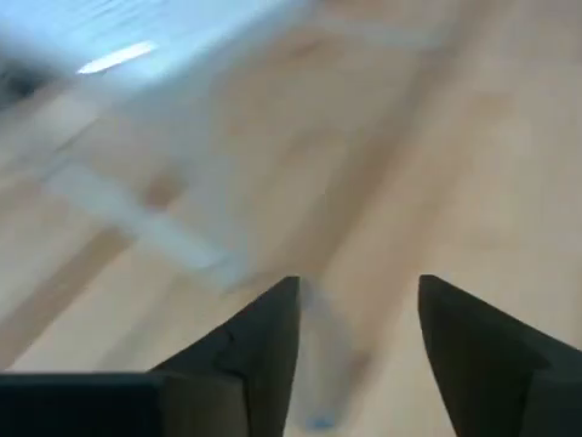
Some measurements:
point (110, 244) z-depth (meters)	0.274
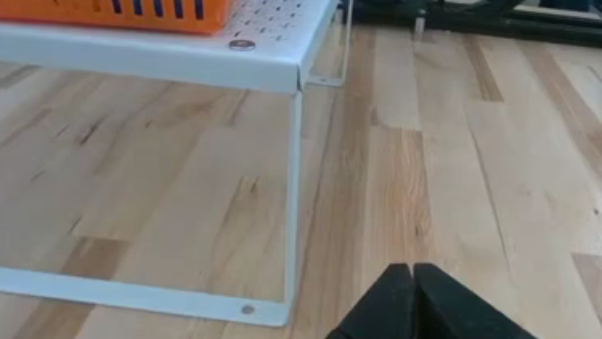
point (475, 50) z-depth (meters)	0.626
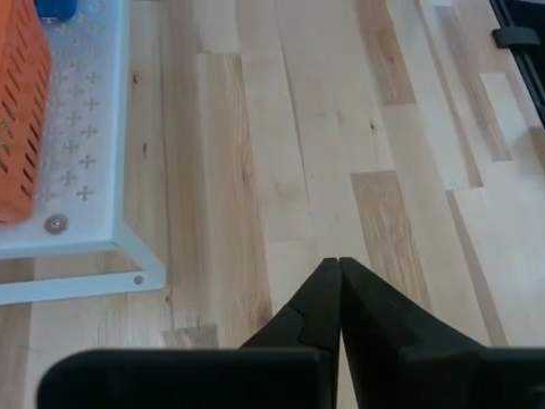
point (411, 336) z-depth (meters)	0.059
